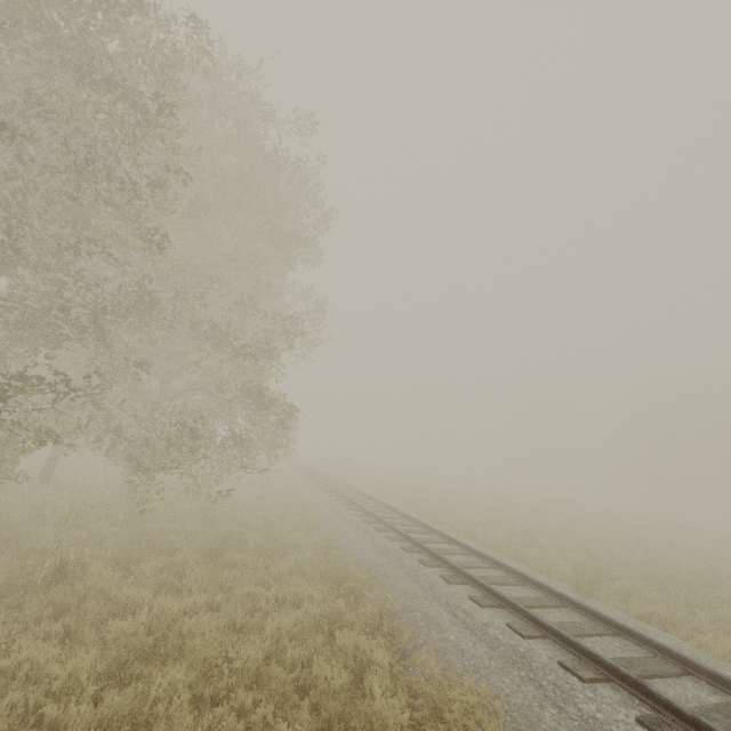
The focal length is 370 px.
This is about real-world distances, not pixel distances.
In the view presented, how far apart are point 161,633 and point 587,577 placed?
29.7 ft

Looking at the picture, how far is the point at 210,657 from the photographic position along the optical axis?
4.74 m

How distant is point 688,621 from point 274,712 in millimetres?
9574

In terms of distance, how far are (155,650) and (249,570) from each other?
3.23 m

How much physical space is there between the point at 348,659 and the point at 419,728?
147cm

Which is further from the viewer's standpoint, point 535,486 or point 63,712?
point 535,486

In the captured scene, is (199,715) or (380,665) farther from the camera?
(380,665)

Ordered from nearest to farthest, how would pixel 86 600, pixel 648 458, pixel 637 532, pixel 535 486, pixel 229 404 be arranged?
1. pixel 86 600
2. pixel 229 404
3. pixel 637 532
4. pixel 648 458
5. pixel 535 486

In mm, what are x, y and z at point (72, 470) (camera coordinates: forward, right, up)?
(17266, -13839, -4937)

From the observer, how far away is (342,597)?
752 centimetres

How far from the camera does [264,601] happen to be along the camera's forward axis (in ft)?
21.6

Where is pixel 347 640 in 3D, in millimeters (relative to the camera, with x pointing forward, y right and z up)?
(5457, -264, -4101)

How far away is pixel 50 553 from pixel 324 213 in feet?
44.4

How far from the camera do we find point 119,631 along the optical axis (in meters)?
5.23

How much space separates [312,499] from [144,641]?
12.7 metres

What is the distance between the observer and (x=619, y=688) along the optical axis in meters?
4.77

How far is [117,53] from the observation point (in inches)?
255

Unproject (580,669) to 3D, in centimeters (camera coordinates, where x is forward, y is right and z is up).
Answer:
(498, 294, -415)

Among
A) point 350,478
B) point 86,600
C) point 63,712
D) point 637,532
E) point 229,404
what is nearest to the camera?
point 63,712

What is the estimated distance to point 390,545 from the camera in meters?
10.4

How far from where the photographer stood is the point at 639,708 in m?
4.38

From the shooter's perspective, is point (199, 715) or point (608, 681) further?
point (608, 681)
